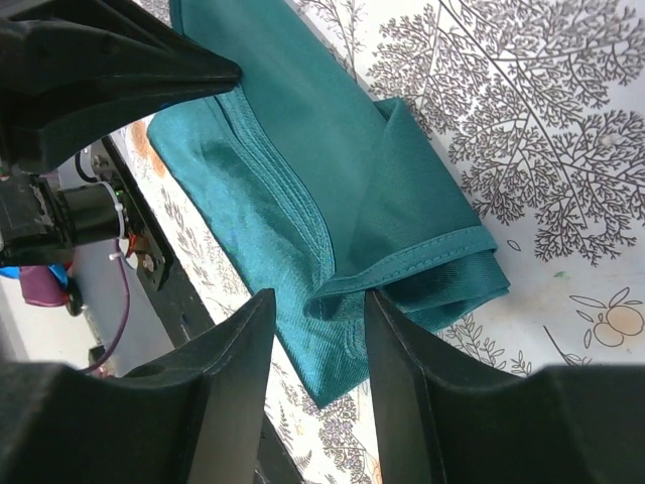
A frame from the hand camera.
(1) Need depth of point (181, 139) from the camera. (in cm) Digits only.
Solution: 28.1
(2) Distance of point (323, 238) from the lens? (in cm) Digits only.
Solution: 21.3
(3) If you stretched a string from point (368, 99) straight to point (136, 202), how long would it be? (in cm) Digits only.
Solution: 33.0
